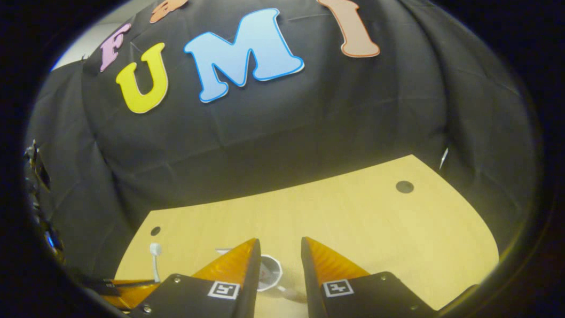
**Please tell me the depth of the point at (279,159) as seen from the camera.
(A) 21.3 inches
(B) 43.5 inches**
A

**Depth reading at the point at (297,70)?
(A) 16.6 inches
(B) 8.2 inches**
A

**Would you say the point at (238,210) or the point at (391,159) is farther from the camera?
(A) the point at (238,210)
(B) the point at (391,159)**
B

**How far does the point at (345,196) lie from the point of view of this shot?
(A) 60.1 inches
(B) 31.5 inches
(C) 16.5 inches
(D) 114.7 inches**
C

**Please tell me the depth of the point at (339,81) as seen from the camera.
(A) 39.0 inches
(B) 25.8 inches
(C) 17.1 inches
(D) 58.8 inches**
C

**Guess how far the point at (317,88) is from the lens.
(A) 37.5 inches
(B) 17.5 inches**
B

